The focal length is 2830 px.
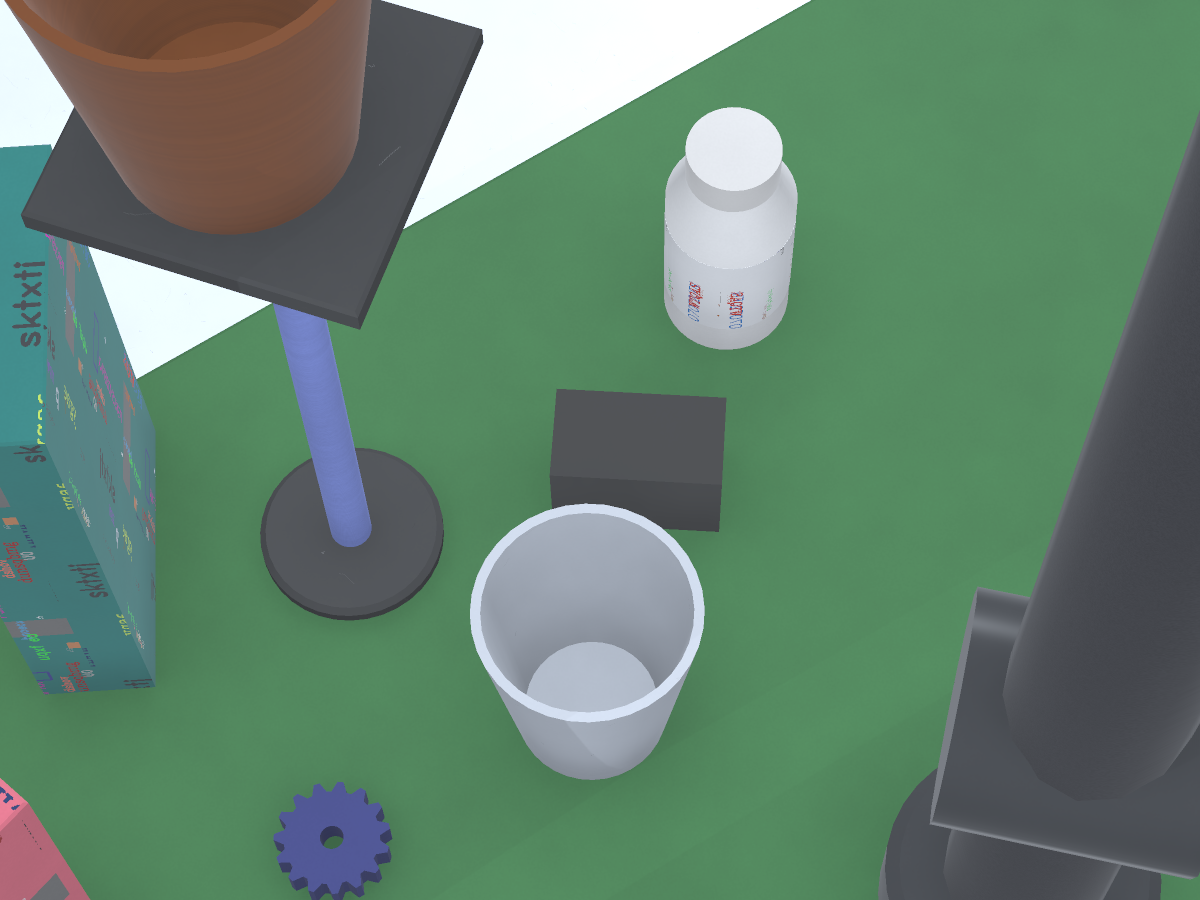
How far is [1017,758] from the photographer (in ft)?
2.282

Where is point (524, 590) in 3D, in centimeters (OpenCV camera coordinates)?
(-2.3, 4.3, 85.6)

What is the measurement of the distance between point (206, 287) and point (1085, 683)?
1187 millimetres

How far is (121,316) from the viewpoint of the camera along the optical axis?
1.742 meters

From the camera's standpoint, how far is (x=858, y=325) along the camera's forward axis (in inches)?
37.48

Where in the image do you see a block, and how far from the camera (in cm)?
(640, 455), 89.2 cm

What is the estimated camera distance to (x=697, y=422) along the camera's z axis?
0.896 m

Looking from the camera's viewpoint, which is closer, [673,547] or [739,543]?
[673,547]

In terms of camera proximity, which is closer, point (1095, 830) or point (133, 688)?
point (1095, 830)

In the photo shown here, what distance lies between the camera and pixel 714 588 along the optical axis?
2.994ft

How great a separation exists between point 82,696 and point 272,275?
0.275 m

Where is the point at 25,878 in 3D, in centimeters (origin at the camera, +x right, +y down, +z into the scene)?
(-14.3, 10.7, 70.4)

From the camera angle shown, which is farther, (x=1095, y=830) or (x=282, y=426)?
(x=282, y=426)

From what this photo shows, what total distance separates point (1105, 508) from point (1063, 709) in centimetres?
10.8

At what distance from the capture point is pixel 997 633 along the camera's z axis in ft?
2.312

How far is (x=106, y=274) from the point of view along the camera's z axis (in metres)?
1.754

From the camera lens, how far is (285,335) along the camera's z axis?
0.780 meters

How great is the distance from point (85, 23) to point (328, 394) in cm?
18.1

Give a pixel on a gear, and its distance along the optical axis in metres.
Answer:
[326, 824], 0.870 metres
